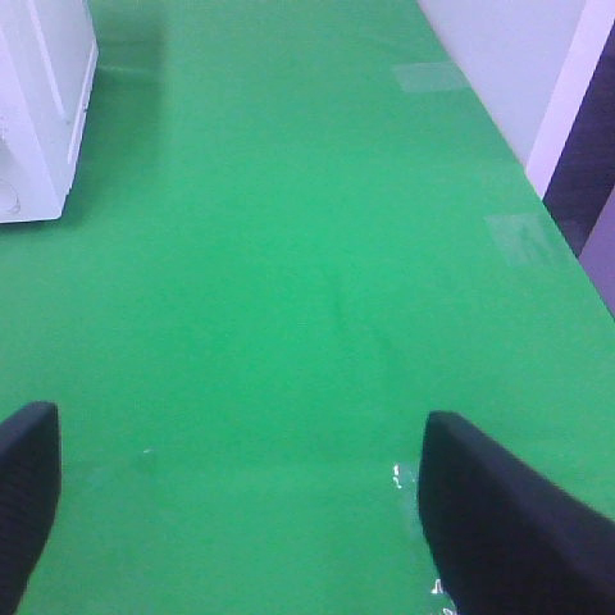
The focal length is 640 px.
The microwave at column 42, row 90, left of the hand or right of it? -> Left
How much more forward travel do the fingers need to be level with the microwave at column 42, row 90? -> 40.0 cm
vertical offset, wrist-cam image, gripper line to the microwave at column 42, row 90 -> Up: 3.6 cm
